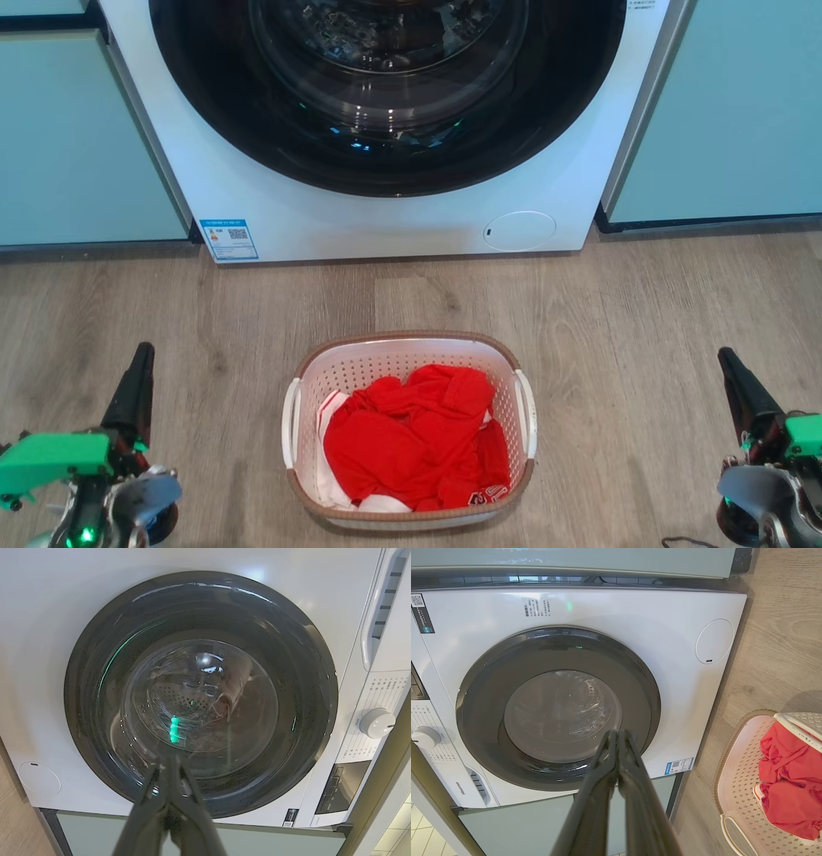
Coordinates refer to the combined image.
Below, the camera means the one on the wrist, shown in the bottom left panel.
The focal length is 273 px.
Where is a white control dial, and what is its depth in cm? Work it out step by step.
Pixel: (376, 722)
Opposite edges: (367, 735), (386, 710)
Size in the image = √((386 - 367)² + (735 - 710)²) = 31 px
Actual size ≈ 5.6 cm
Depth = focal length × actual size / size in the image = 273 × 5.6 / 31 = 49.3 cm
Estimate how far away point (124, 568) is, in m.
0.397
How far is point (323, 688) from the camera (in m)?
0.436
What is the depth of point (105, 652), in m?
0.449
